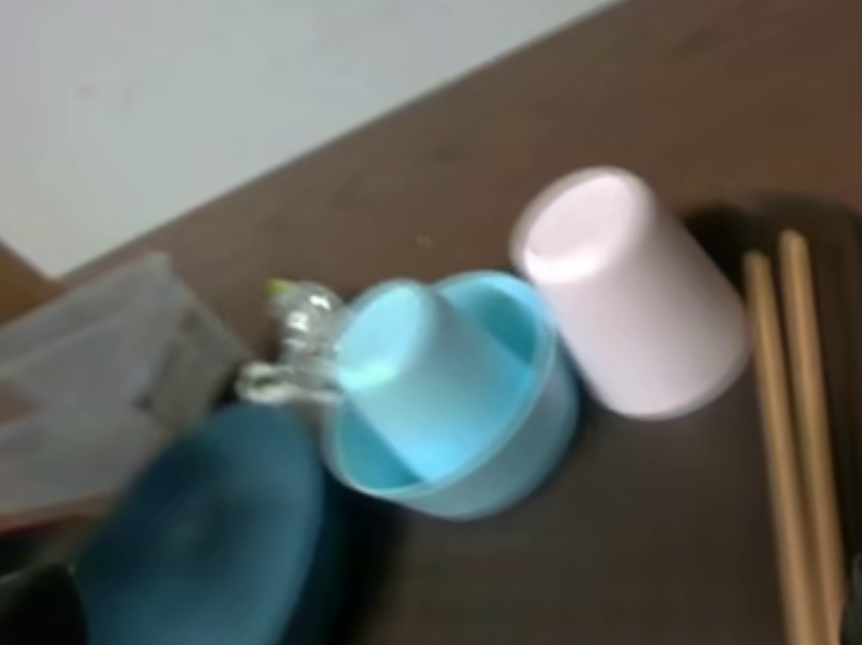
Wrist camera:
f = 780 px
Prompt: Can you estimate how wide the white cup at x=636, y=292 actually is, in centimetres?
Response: 6.2

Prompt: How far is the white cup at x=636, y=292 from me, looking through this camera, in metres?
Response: 0.286

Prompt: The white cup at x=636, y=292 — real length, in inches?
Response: 4.2

